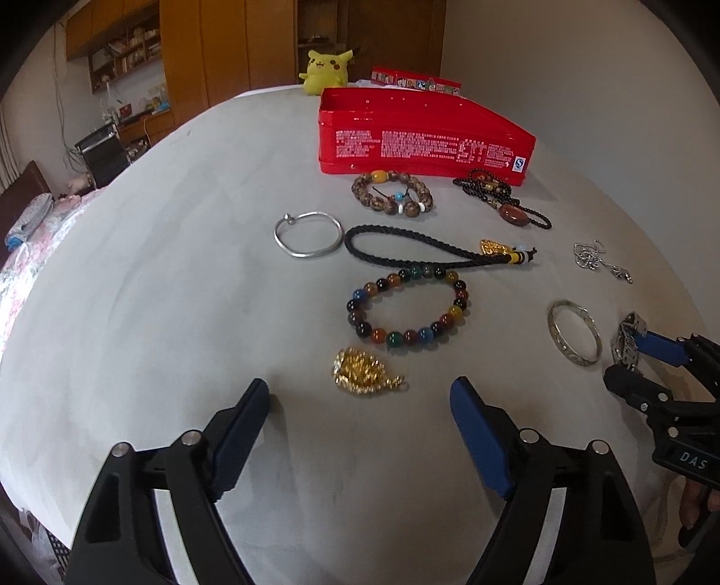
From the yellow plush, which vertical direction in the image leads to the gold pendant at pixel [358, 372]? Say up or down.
Down.
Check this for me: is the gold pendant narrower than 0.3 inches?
No.
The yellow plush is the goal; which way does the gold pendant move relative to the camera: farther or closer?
Farther.
